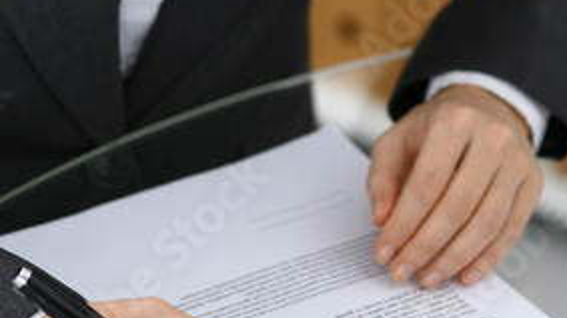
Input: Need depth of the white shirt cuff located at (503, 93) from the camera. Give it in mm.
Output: It's roughly 1437 millimeters from the lens.
